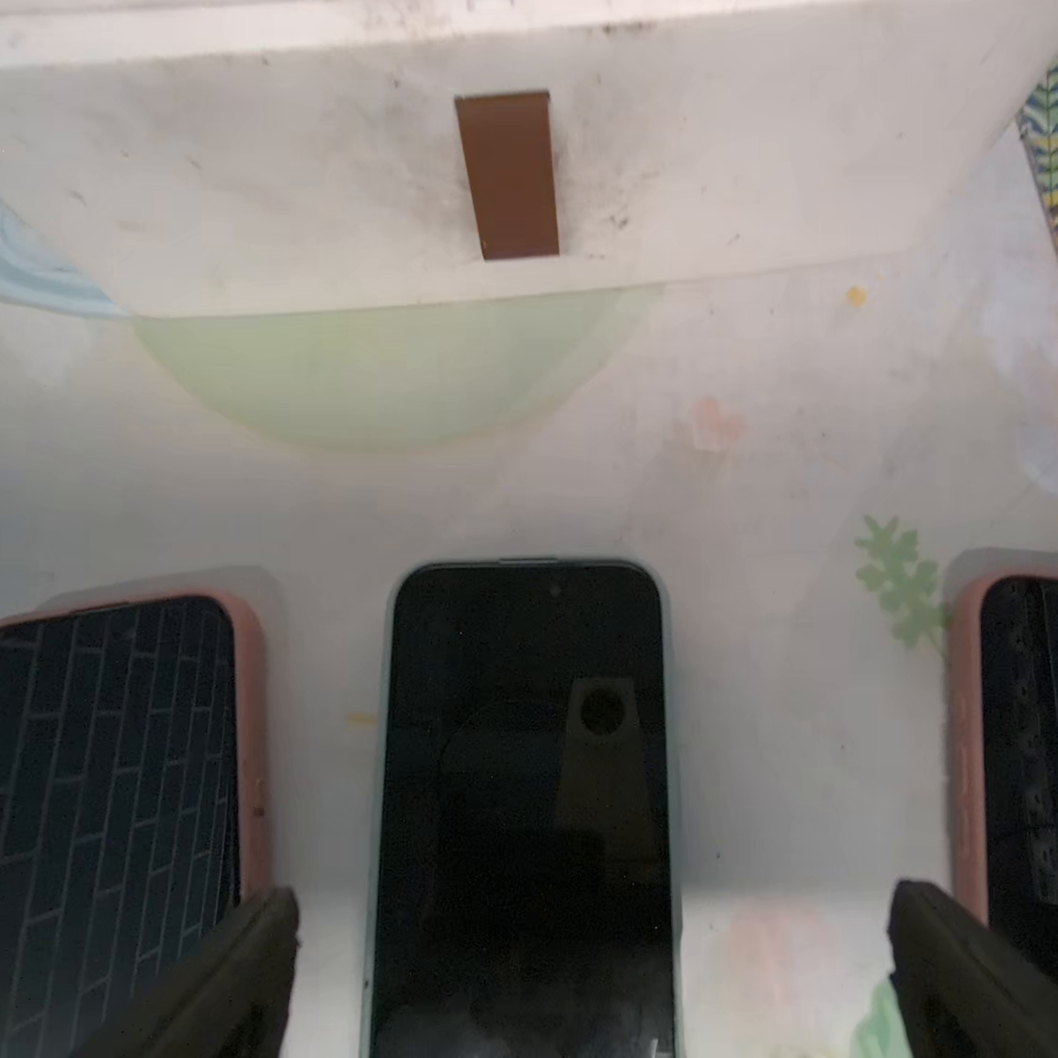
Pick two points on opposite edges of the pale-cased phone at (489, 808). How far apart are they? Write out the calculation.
Actual span ~ 7.1 cm
Opposite edges: (381, 808), (672, 808)
Apparent span = 672 - 381 = 291 px
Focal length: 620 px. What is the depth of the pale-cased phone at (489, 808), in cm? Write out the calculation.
Depth = focal length * actual span / apparent span = 620 * 7.1 / 291 = 15.1 cm
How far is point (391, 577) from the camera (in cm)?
17.1
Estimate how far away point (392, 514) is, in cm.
17.4
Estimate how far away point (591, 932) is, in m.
0.14
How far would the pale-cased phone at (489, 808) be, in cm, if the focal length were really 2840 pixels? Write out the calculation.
Depth = focal length * actual span / apparent span = 2840 * 7.1 / 291 = 69.3 cm
